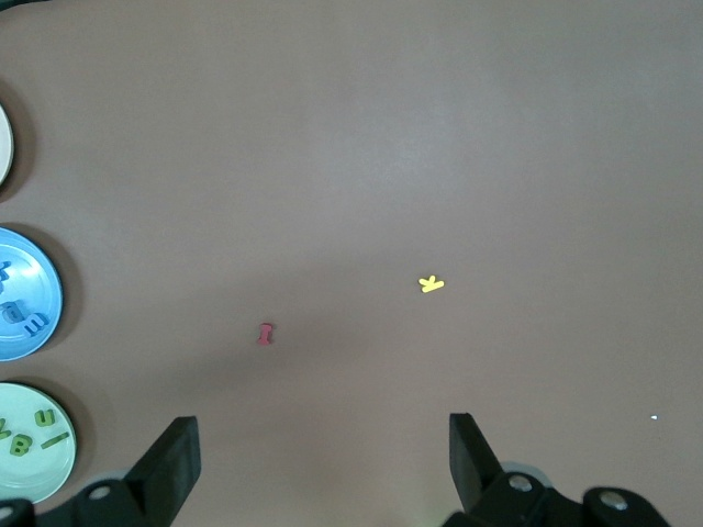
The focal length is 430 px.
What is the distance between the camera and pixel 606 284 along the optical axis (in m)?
0.63

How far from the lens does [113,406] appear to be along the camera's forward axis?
653 millimetres

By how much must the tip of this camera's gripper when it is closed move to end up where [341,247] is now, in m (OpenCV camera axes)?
(-0.008, -0.086, 0.456)

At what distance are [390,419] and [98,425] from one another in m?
0.46

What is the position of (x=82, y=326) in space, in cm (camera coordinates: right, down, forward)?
(-40.8, 9.2, 63.4)

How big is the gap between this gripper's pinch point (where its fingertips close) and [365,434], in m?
0.54

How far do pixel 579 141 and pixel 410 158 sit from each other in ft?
0.80

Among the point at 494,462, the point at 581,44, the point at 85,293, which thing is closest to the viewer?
the point at 494,462

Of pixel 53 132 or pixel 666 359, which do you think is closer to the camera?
pixel 53 132

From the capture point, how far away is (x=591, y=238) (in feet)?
2.03

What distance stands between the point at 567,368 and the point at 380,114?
47.3 cm

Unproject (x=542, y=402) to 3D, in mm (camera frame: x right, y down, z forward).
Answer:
(292, 213, 656)

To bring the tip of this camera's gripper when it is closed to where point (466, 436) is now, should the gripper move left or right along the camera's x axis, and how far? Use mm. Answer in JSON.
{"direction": "right", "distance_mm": 45}

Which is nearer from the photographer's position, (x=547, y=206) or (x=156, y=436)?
(x=547, y=206)

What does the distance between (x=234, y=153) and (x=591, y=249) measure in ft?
1.76

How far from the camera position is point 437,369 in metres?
0.65

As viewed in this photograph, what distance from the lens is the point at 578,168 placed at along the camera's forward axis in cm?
60.5

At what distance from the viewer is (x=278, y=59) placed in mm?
582

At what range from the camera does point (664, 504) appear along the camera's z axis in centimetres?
68.1

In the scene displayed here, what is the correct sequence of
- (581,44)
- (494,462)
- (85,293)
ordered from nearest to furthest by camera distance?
(494,462) < (581,44) < (85,293)

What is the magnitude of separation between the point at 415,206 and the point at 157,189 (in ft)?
1.22

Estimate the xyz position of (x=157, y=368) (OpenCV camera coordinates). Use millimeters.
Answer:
(-300, 157, 644)

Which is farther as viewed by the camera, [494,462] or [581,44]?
[581,44]

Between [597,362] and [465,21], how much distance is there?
21.11 inches

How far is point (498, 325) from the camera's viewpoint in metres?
0.64

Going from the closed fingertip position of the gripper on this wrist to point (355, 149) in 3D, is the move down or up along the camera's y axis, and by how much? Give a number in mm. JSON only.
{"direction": "up", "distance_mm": 223}

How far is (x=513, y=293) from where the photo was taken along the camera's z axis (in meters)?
0.63
